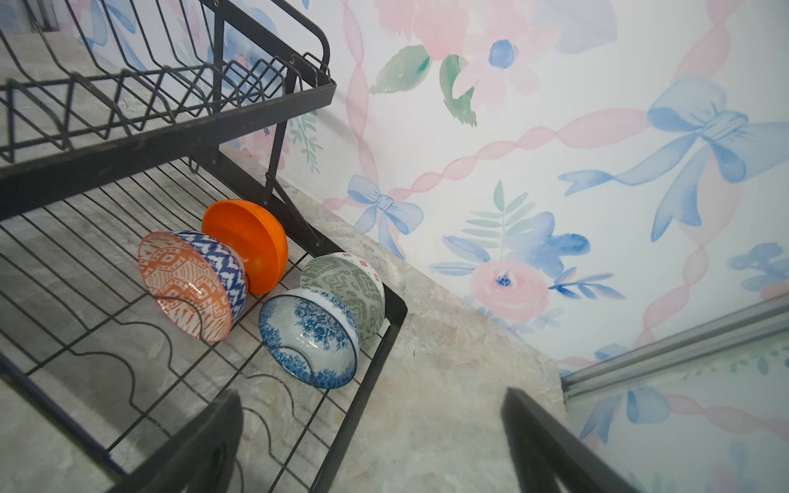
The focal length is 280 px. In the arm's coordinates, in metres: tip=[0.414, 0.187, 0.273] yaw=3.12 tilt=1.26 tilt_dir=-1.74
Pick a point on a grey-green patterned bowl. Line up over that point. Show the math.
Grey-green patterned bowl: pixel (333, 274)
Going straight down, the gripper lands at: (255, 483)
Gap right in the picture ≈ 0.027 m
Gap up in the picture ≈ 0.179 m
Picture right, in the arm's axes = (cos(yaw), sin(yaw)) = (cos(3.12), sin(3.12)) = (-1.000, 0.022)
Picture up, in the arm's axes = (-sin(yaw), cos(yaw)) = (-0.022, -1.000)
Move = gap right × picture right + gap up × picture up = 0.027 × (-1.000, 0.022) + 0.179 × (-0.022, -1.000) = (-0.031, -0.178) m
New position = tip + move = (0.414, 0.187) + (-0.031, -0.178) = (0.383, 0.009) m
Length of the move = √((-0.031)² + (-0.178)²) = 0.181 m
Lined up to begin with (within 0.02 m)? 0.181 ≥ 0.02, so no
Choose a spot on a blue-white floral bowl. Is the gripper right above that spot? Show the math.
Blue-white floral bowl: pixel (308, 324)
Going straight down, the gripper lands at: (255, 483)
Gap right in the picture ≈ 0.018 m
Gap up in the picture ≈ 0.141 m
Picture right, in the arm's axes = (cos(yaw), sin(yaw)) = (cos(3.12), sin(3.12)) = (-1.000, 0.022)
Picture up, in the arm's axes = (-sin(yaw), cos(yaw)) = (-0.022, -1.000)
Move = gap right × picture right + gap up × picture up = 0.018 × (-1.000, 0.022) + 0.141 × (-0.022, -1.000) = (-0.021, -0.141) m
New position = tip + move = (0.414, 0.187) + (-0.021, -0.141) = (0.393, 0.046) m
Length of the move = √((-0.021)² + (-0.141)²) = 0.143 m
Lined up (within 0.02 m)? 0.143 ≥ 0.02, so no
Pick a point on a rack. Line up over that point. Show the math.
Rack: pixel (121, 381)
Going straight down, the gripper lands at: (255, 483)
Gap right in the picture ≈ -0.141 m
Gap up in the picture ≈ 0.067 m
Picture right, in the arm's axes = (cos(yaw), sin(yaw)) = (cos(3.12), sin(3.12)) = (-1.000, 0.022)
Picture up, in the arm's axes = (-sin(yaw), cos(yaw)) = (-0.022, -1.000)
Move = gap right × picture right + gap up × picture up = -0.141 × (-1.000, 0.022) + 0.067 × (-0.022, -1.000) = (0.140, -0.070) m
New position = tip + move = (0.414, 0.187) + (0.140, -0.070) = (0.554, 0.117) m
Length of the move = √(0.140² + (-0.070)²) = 0.157 m
Lined up to begin with (within 0.02 m)? 0.157 ≥ 0.02, so no
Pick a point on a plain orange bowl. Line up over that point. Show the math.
Plain orange bowl: pixel (236, 221)
Going straight down, the gripper lands at: (255, 483)
Gap right in the picture ≈ -0.094 m
Gap up in the picture ≈ 0.217 m
Picture right, in the arm's axes = (cos(yaw), sin(yaw)) = (cos(3.12), sin(3.12)) = (-1.000, 0.022)
Picture up, in the arm's axes = (-sin(yaw), cos(yaw)) = (-0.022, -1.000)
Move = gap right × picture right + gap up × picture up = -0.094 × (-1.000, 0.022) + 0.217 × (-0.022, -1.000) = (0.089, -0.219) m
New position = tip + move = (0.414, 0.187) + (0.089, -0.219) = (0.503, -0.032) m
Length of the move = √(0.089² + (-0.219)²) = 0.236 m
Lined up to begin with (within 0.02 m)? 0.236 ≥ 0.02, so no
